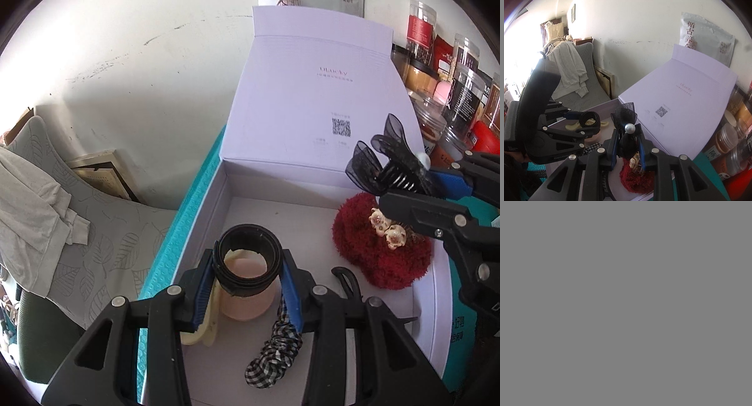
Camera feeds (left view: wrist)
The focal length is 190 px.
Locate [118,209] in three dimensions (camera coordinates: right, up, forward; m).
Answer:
(-0.452, -0.020, 0.578)

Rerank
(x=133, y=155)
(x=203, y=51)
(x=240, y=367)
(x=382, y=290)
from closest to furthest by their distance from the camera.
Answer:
(x=240, y=367) → (x=382, y=290) → (x=203, y=51) → (x=133, y=155)

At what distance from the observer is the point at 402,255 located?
116 mm

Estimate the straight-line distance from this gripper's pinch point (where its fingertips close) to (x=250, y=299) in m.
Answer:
0.041

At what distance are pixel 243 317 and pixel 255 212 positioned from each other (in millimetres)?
107

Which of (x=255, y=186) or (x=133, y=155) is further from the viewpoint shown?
(x=133, y=155)

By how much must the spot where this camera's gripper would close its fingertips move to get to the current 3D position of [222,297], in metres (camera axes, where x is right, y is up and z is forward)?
(-0.020, -0.039, 0.009)

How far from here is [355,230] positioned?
0.148 metres

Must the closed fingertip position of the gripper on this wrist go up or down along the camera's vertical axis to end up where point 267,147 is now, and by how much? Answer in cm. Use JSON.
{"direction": "up", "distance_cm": 8.3}

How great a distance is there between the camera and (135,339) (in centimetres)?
5.7

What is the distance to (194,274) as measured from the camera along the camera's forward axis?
9.3 cm

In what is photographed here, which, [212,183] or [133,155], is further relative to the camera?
[133,155]

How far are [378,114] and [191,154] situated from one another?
0.460 metres

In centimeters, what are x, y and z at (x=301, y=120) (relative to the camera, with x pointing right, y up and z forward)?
(5.0, 7.7, 16.4)

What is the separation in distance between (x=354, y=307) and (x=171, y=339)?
0.249 feet

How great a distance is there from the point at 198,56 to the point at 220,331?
43.0 centimetres

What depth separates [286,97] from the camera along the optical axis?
17.2 cm

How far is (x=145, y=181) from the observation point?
62.6 cm

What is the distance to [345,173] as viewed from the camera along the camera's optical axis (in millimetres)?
149

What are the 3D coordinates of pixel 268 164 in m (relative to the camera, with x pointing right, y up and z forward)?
(0.018, 0.033, 0.163)

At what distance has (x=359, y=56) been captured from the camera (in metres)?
0.173

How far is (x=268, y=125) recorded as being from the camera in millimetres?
169

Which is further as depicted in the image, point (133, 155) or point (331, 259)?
point (133, 155)

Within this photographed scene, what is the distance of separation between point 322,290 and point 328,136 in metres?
0.133

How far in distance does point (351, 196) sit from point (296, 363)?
163 millimetres

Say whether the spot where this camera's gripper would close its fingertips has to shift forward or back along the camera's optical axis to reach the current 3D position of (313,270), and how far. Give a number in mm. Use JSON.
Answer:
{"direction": "forward", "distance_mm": 34}

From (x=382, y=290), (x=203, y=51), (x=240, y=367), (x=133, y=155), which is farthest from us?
(x=133, y=155)
